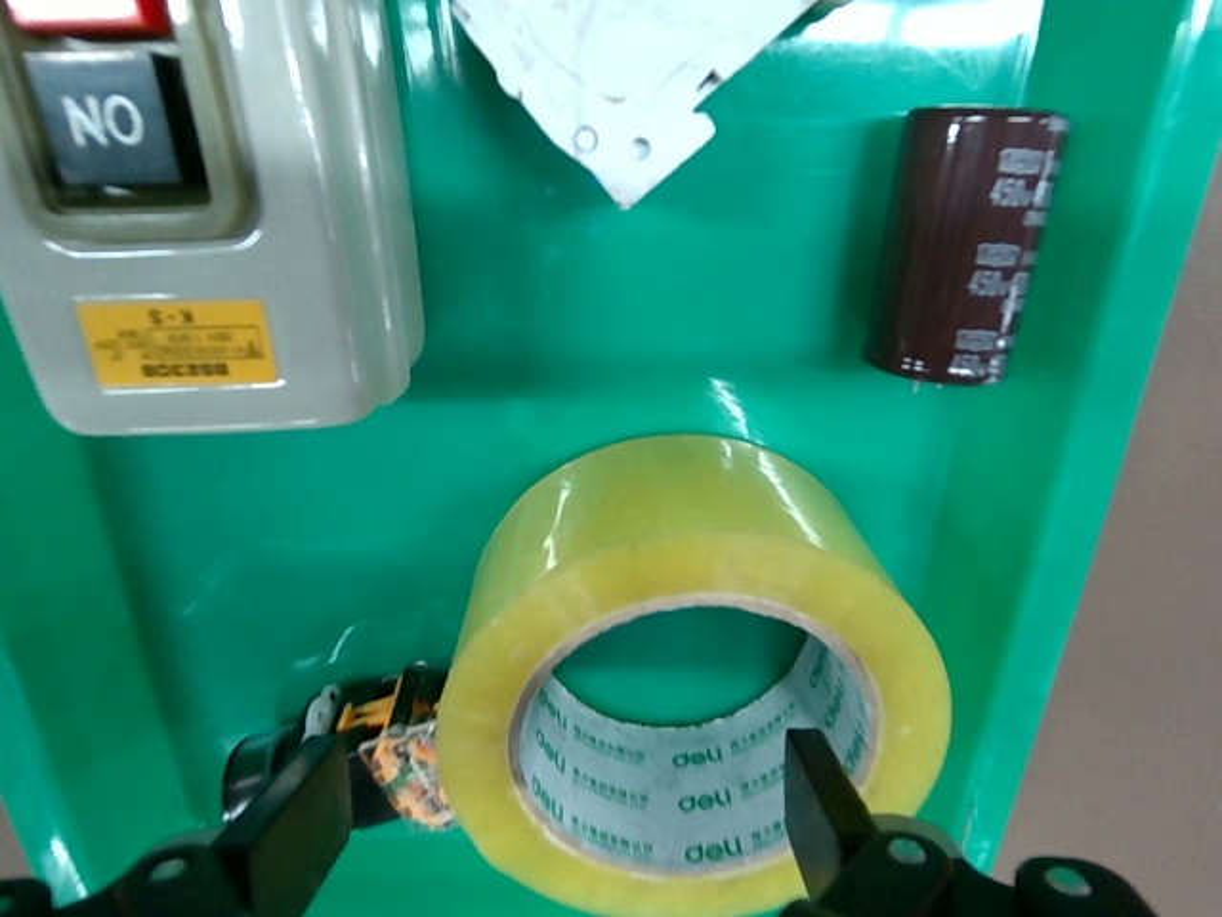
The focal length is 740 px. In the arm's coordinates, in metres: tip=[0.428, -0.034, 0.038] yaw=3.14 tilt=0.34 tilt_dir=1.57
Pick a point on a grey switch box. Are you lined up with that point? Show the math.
Grey switch box: pixel (111, 106)
Spot straight below the gripper: (578, 627)
Error right in the picture ≈ -0.059 m
Error up in the picture ≈ 0.130 m
Picture right, in the arm's axes = (cos(yaw), sin(yaw)) = (cos(3.14), sin(3.14)) = (-1.000, 0.002)
Picture up, in the arm's axes = (-sin(yaw), cos(yaw)) = (-0.002, -1.000)
Move = error right * picture right + error up * picture up = -0.059 * (-1.000, 0.002) + 0.130 * (-0.002, -1.000) = (0.059, -0.130) m
New position = tip + move = (0.428, -0.034) + (0.059, -0.130) = (0.487, -0.164) m
Distance to move = sqrt(0.059^2 + (-0.130)^2) = 0.143 m
Lined up (within 0.02 m)? 0.143 >= 0.02, so no
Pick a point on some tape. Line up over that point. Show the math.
Tape: pixel (613, 816)
Spot straight below the gripper: (578, 627)
Error right in the picture ≈ 0.009 m
Error up in the picture ≈ -0.036 m
Picture right, in the arm's axes = (cos(yaw), sin(yaw)) = (cos(3.14), sin(3.14)) = (-1.000, 0.002)
Picture up, in the arm's axes = (-sin(yaw), cos(yaw)) = (-0.002, -1.000)
Move = error right * picture right + error up * picture up = 0.009 * (-1.000, 0.002) + (-0.036) * (-0.002, -1.000) = (-0.009, 0.036) m
New position = tip + move = (0.428, -0.034) + (-0.009, 0.036) = (0.419, 0.002) m
Distance to move = sqrt((-0.009)^2 + 0.036^2) = 0.037 m
Lined up already (within 0.02 m)? 0.037 >= 0.02, so no
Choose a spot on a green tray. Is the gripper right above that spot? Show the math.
Green tray: pixel (193, 583)
Spot straight below the gripper: (578, 627)
Error right in the picture ≈ -0.102 m
Error up in the picture ≈ 0.018 m
Picture right, in the arm's axes = (cos(yaw), sin(yaw)) = (cos(3.14), sin(3.14)) = (-1.000, 0.002)
Picture up, in the arm's axes = (-sin(yaw), cos(yaw)) = (-0.002, -1.000)
Move = error right * picture right + error up * picture up = -0.102 * (-1.000, 0.002) + 0.018 * (-0.002, -1.000) = (0.102, -0.018) m
New position = tip + move = (0.428, -0.034) + (0.102, -0.018) = (0.530, -0.052) m
Distance to move = sqrt(0.102^2 + (-0.018)^2) = 0.104 m
Lined up (within 0.02 m)? 0.104 >= 0.02, so no
